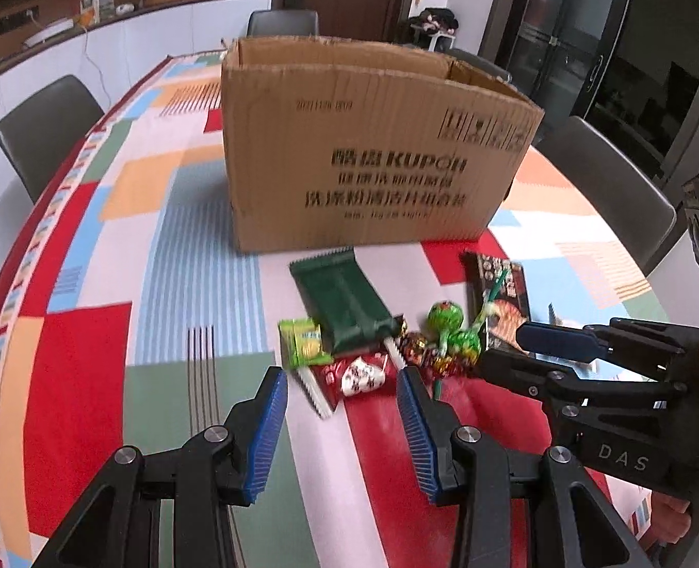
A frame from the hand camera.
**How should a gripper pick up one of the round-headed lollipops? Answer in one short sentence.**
Grip it gently by its stick and lift it slowly.

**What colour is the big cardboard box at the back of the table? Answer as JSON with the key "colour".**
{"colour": "brown"}

**Taking depth into account, what's the distance between the spot at (436, 47) and the long table near (87, 264) (centimeters)? Round it.**
228 centimeters.

**Is the long table near (87, 264) in excess of 10 centimeters from the lens? Reply YES or NO.**
YES.

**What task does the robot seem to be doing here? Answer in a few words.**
Picking up snacks from a table

**Which one's nearer, the spot at (258, 70) or the spot at (436, 47)?**
The spot at (258, 70).

**In this photo, does the spot at (548, 311) lie less than 47 centimeters from the point the shot was taken from? Reply YES or NO.**
YES.

